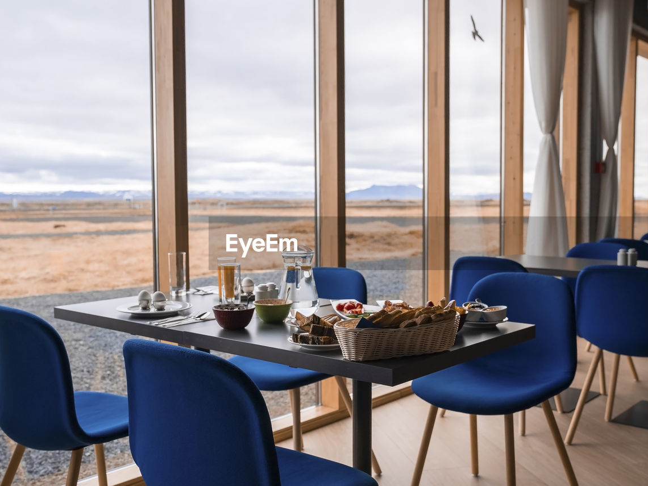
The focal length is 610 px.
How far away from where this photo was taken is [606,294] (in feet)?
8.51

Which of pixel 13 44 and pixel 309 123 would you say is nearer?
pixel 13 44

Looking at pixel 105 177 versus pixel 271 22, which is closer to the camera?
pixel 105 177

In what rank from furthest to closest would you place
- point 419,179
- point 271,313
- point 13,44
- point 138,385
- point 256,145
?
point 419,179
point 256,145
point 13,44
point 271,313
point 138,385

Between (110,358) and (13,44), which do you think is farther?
(110,358)

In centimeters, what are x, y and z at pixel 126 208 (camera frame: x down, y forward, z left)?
(-15, 258, 84)

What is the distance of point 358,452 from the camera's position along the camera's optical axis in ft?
5.07

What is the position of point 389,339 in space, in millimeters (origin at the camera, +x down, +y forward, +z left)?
(207, 1309, -141)

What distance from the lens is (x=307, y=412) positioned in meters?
3.15

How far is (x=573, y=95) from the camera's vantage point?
229 inches

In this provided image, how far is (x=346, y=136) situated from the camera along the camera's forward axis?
3.43 metres

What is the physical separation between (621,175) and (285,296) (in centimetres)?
646

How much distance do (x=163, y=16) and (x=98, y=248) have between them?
1018mm

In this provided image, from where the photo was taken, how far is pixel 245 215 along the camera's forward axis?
3.18 metres

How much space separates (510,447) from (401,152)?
7.68 feet

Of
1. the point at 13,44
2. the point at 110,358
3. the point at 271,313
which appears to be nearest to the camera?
the point at 271,313

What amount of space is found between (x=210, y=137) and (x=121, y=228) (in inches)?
24.6

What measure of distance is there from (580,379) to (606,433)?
35.4 inches

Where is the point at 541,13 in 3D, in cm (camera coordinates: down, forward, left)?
(-171, 457, -163)

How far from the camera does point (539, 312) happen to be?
2160 mm

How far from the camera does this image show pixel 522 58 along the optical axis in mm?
4833

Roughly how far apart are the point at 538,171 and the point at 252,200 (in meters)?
2.62

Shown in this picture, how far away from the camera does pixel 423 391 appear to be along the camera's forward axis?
200 centimetres
